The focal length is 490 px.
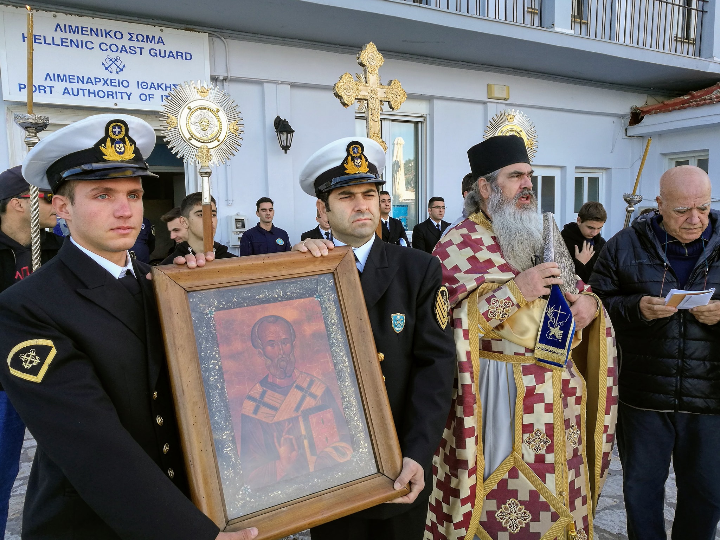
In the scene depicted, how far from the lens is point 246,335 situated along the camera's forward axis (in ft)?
4.95

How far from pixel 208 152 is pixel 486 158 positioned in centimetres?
154

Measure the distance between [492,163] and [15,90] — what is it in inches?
222

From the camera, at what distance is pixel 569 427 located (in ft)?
8.06

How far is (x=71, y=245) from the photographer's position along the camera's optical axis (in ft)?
4.79

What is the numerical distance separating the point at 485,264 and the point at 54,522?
79.2 inches

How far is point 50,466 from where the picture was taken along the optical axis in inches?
55.9

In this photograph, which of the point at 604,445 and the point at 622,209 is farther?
the point at 622,209

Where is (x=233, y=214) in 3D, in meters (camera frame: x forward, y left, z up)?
(6.84, 1.76, 0.77)

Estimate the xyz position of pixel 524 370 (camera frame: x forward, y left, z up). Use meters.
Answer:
(2.41, -0.81, -0.49)

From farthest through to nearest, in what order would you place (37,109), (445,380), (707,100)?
(707,100) → (37,109) → (445,380)

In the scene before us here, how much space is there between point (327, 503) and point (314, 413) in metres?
0.26

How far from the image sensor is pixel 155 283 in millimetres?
1413

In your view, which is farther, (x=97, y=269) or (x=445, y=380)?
(x=445, y=380)

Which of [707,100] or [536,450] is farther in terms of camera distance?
[707,100]

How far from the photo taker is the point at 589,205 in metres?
5.62

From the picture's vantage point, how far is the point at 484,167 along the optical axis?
277 cm

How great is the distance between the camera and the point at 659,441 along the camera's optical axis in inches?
103

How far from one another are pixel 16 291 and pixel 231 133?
1.05m

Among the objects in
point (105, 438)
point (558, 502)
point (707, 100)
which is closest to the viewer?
point (105, 438)

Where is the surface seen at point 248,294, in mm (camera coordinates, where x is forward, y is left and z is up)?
(1559, 355, -77)

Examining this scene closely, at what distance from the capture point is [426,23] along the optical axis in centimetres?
696

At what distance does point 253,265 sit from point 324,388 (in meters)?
0.45
